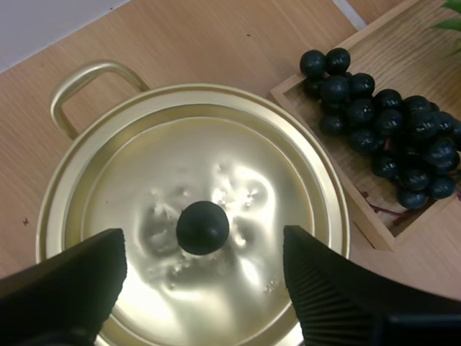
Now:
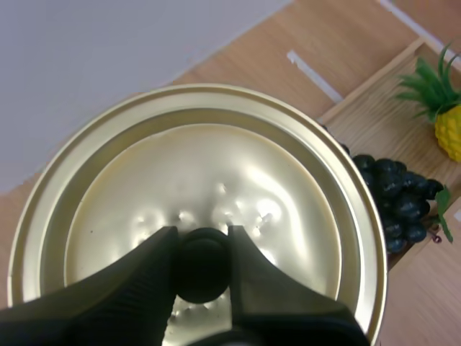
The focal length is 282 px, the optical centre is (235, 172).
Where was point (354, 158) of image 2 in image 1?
[379, 92]
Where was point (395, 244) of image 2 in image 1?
[415, 199]
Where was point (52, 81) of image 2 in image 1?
out of view
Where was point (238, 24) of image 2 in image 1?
out of view
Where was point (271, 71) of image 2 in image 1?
out of view
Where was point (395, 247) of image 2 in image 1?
[415, 203]
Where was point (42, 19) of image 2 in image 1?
out of view
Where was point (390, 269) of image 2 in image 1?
[405, 228]
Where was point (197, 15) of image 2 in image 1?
out of view
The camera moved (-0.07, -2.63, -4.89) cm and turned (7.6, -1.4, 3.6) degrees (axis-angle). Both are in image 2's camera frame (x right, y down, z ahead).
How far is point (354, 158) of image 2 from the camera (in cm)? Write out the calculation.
In image 1: (379, 92)
Lens distortion: small
Without the rotation = (379, 92) rotated by (-7.6, 1.4, -3.6) degrees = (379, 122)
Parallax in y = 122 − 158 = -36 px
Pixels from centre = 122 − 172 = -50 px
Depth = (focal length × move down − pixels from centre × move ahead) ÷ parallax = (282 × (-2.63) − (-50) × (-4.89)) ÷ (-36) = (-741.66 − 244.5) ÷ (-36) = -986.16 ÷ (-36) = 27.4 cm
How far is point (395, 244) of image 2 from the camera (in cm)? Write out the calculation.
In image 1: (415, 199)
Lens distortion: small
Without the rotation = (415, 199) rotated by (-7.6, 1.4, -3.6) degrees = (431, 226)
Parallax in x = 431 − 395 = 36 px
Pixels from centre = 431 − 235 = 196 px
Depth = (focal length × move right − pixels from centre × move ahead) ÷ parallax = (282 × (-0.07) − 196 × (-4.89)) ÷ 36 = (-19.74 − (-958.44)) ÷ 36 = 938.7 ÷ 36 = 26.1 cm
